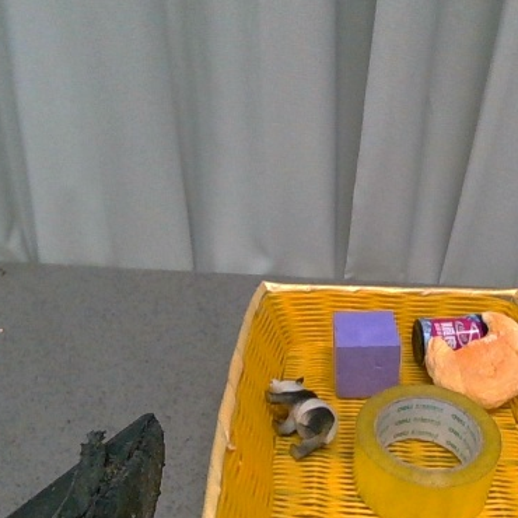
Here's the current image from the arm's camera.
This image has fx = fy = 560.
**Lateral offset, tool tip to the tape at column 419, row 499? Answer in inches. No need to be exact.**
2 in right

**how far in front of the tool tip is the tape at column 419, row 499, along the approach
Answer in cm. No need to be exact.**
20 cm

